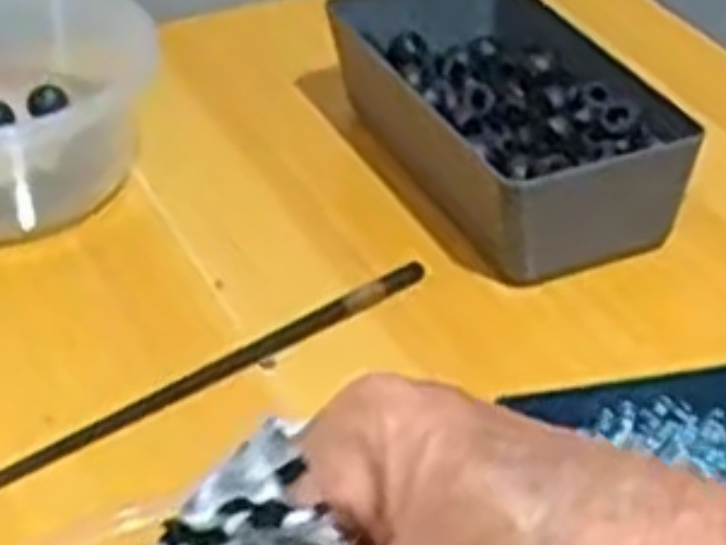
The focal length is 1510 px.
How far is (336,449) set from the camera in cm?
32.3

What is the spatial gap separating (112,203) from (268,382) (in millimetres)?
143

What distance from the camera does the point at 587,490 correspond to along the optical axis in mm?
307

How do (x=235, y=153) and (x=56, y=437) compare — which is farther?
(x=235, y=153)

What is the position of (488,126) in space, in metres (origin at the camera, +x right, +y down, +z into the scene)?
(0.052, -0.060, 0.620)

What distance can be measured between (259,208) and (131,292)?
7.4 centimetres

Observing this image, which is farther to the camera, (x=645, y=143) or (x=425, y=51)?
(x=425, y=51)

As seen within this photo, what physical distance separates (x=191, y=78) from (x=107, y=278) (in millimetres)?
165

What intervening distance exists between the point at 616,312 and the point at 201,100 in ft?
0.797

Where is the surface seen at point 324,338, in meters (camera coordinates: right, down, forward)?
(-0.014, 0.024, 0.555)

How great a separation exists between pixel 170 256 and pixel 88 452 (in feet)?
0.384

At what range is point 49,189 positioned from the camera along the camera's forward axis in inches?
25.01

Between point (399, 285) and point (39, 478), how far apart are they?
0.157 meters

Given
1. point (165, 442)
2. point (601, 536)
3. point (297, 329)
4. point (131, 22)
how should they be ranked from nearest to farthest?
point (601, 536)
point (165, 442)
point (297, 329)
point (131, 22)

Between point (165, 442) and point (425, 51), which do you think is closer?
point (165, 442)

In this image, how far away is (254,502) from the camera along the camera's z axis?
0.318 metres

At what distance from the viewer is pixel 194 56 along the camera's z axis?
0.753 metres

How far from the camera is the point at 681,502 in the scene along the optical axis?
1.000ft

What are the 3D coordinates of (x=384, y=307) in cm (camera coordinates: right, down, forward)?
(0.8, 1.3, 56.6)

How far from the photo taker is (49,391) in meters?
0.537

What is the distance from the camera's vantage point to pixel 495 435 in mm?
317

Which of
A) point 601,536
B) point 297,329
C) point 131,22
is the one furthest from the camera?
point 131,22

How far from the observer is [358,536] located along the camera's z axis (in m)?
0.325
